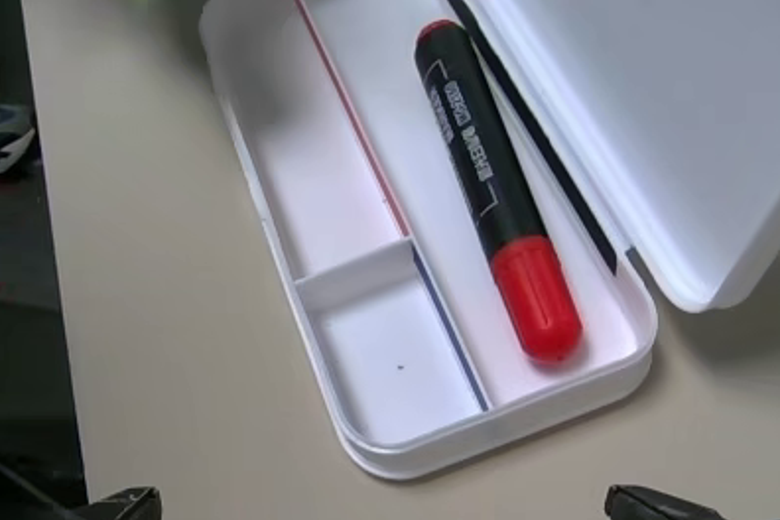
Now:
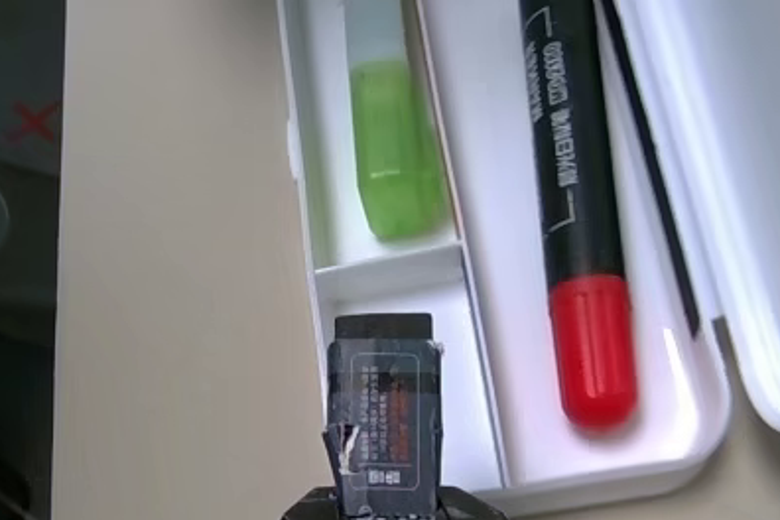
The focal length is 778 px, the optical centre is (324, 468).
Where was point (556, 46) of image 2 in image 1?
[453, 84]
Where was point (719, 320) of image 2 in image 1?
[631, 250]
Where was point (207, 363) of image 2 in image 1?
[214, 377]
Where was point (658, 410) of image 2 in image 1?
[599, 331]
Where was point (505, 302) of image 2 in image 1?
[455, 278]
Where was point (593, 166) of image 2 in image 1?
[502, 161]
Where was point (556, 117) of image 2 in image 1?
[465, 133]
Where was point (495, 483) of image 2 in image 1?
[480, 417]
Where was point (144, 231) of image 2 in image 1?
[140, 285]
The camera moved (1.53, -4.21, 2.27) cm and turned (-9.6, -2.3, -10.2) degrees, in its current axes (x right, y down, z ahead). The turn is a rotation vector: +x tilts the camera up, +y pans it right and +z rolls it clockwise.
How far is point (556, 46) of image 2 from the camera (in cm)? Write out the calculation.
In image 1: (453, 84)
Lens distortion: small
Corrected for the turn = (453, 84) rotated by (9.6, 2.3, 10.2) degrees = (587, -62)
Parallax in y = -62 - 46 = -108 px
Pixels from centre = -62 - 468 = -530 px
Depth = (focal length × move down - pixels from centre × move ahead) / parallax = (778 × (-4.21) - (-530) × 2.27) / (-108) = (-3275.38 - (-1203.1)) / (-108) = -2072.28 / (-108) = 19.2 cm
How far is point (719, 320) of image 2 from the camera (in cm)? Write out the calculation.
In image 1: (631, 250)
Lens distortion: small
Corrected for the turn = (631, 250) rotated by (9.6, 2.3, 10.2) degrees = (736, 163)
Parallax in y = 163 - 320 = -157 px
Pixels from centre = 163 - 468 = -305 px
Depth = (focal length × move down - pixels from centre × move ahead) / parallax = (778 × (-4.21) - (-305) × 2.27) / (-157) = (-3275.38 - (-692.35)) / (-157) = -2583.03 / (-157) = 16.5 cm
